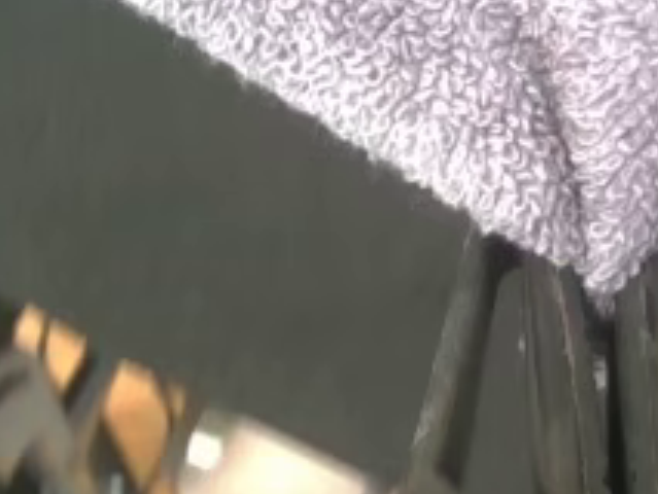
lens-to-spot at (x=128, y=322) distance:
0.256 m
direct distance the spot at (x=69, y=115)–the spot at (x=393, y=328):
0.088 m
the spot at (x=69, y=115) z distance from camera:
0.238 m
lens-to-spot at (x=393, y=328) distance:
0.239 m
